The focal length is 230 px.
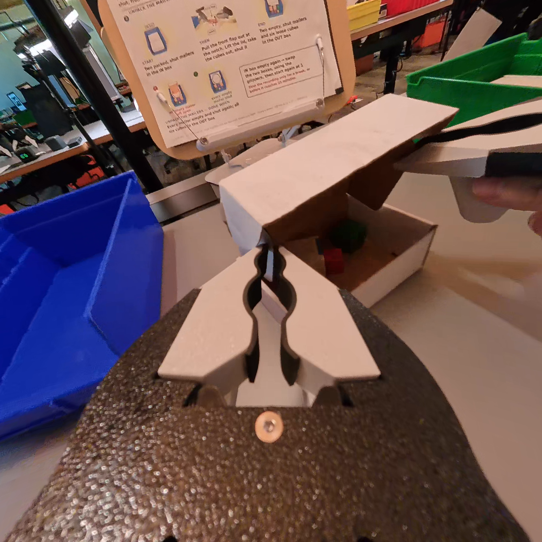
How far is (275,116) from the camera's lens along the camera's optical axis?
35.1 cm

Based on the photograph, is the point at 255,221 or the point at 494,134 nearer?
the point at 255,221

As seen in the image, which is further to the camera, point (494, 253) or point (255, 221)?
point (494, 253)

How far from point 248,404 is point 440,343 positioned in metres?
0.164

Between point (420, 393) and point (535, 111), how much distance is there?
0.185 meters

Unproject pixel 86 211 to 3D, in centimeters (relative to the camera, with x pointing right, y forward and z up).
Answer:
(-28.6, 35.2, 9.2)

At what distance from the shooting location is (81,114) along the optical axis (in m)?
2.141

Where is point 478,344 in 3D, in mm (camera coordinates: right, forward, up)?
(162, 178, -58)

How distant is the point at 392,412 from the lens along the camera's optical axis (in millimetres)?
56

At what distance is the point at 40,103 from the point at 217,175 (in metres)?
2.678

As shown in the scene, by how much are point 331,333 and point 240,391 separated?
15.1 cm

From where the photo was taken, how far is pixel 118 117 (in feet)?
1.970

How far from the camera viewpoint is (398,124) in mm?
140

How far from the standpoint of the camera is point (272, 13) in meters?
0.328

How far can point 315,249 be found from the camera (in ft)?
0.749

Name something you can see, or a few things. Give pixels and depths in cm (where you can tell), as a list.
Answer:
- blue bin (73, 293): 33.6 cm
- white mailer box (390, 272): 19.3 cm
- green cube (349, 236): 24.7 cm
- red cube (334, 260): 23.4 cm
- green bin (469, 79)
- light stand (88, 88): 54.2 cm

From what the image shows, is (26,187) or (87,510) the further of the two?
(26,187)

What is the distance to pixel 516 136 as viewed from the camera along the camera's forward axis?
0.124 metres
